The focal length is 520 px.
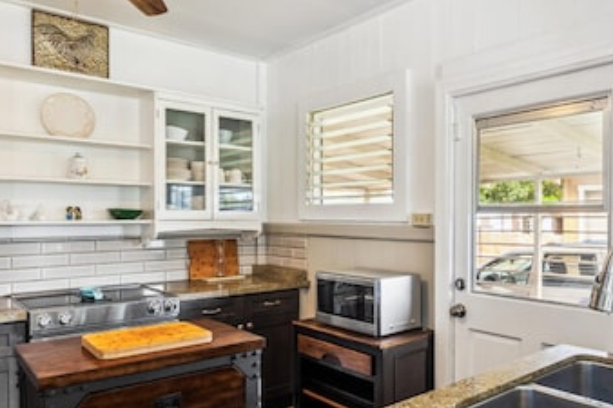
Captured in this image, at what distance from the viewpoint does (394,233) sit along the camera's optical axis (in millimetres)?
3025

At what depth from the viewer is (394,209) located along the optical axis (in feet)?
9.86

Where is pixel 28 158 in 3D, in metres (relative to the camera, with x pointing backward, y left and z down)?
(-3.40, 1.69, -0.27)

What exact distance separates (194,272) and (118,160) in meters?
0.96

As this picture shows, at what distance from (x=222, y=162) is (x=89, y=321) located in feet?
4.64

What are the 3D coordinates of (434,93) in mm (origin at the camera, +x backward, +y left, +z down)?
(-2806, -706, -600)

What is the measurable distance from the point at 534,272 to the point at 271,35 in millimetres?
2397

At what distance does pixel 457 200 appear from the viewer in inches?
103

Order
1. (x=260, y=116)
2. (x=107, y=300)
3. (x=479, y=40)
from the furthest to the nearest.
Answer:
(x=260, y=116), (x=107, y=300), (x=479, y=40)

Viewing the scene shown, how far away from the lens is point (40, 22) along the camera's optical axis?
3342 mm

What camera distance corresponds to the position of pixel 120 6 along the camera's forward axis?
10.8 ft

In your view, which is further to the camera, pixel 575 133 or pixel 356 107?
pixel 356 107

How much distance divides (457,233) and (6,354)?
2.33 metres

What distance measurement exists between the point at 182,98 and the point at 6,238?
1359 mm

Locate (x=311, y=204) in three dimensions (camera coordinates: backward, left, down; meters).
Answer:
(-3.67, -0.05, 0.00)

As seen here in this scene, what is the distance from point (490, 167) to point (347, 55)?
139 centimetres

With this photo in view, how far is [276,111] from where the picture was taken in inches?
162

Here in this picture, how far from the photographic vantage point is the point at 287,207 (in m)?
3.94

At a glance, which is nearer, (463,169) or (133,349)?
(133,349)

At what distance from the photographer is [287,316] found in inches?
146

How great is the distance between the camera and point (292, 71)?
3959 millimetres

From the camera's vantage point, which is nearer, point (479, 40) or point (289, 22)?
point (479, 40)

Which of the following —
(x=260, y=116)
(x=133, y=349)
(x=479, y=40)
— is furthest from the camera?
(x=260, y=116)
